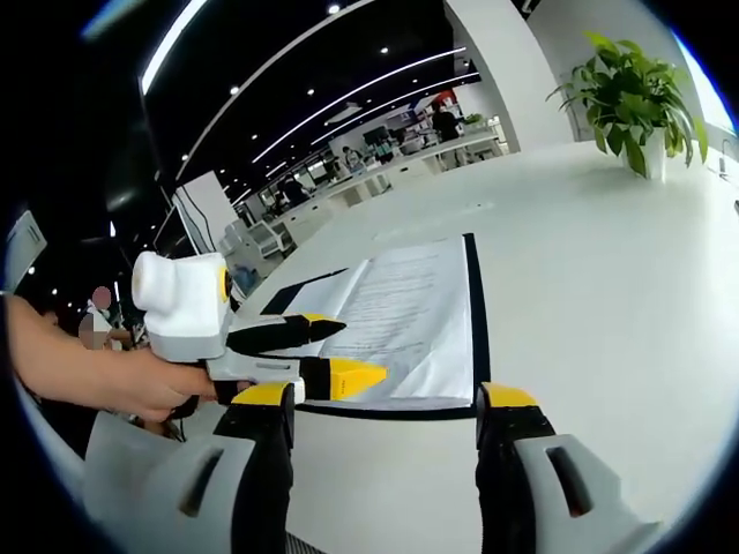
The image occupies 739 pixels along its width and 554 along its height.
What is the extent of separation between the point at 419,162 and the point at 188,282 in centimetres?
244.6

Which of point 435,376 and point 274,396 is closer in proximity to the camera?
point 274,396

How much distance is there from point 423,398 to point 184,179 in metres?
5.262

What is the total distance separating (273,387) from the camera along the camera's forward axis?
130 mm

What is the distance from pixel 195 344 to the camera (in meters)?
0.120

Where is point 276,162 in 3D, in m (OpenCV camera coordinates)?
(-2.421, -2.818, 4.862)

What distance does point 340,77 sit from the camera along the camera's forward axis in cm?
329.8

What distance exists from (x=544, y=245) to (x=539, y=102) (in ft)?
8.952

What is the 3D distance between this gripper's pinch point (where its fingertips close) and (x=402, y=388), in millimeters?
75

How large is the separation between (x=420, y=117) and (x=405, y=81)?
5.144 ft

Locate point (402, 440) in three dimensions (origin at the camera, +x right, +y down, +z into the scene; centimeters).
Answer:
(1.8, 12.8, 16.6)

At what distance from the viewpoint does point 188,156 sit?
262.7 centimetres

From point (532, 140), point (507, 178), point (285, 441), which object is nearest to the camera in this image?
point (285, 441)

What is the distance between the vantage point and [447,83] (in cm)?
459.5

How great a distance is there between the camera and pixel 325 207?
2631 millimetres

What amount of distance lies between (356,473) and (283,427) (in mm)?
100

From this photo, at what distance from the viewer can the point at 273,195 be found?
4797 millimetres

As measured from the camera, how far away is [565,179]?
0.420 metres

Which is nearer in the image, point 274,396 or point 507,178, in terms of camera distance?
point 274,396

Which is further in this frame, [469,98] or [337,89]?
[469,98]

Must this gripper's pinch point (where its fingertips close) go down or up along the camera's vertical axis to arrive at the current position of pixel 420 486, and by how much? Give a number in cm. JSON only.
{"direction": "down", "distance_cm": 8.4}

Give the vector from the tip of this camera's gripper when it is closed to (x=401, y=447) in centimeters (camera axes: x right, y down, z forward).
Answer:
(1.3, 7.0, 3.5)

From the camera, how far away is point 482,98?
454.3cm

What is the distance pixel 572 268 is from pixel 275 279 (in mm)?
757

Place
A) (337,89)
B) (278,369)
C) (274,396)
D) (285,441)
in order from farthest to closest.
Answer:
(337,89) → (278,369) → (274,396) → (285,441)

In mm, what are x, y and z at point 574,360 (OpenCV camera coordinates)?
(160, 65, 145)

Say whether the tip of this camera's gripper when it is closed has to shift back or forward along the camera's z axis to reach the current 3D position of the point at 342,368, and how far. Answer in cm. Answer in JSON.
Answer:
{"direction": "forward", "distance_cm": 5.0}
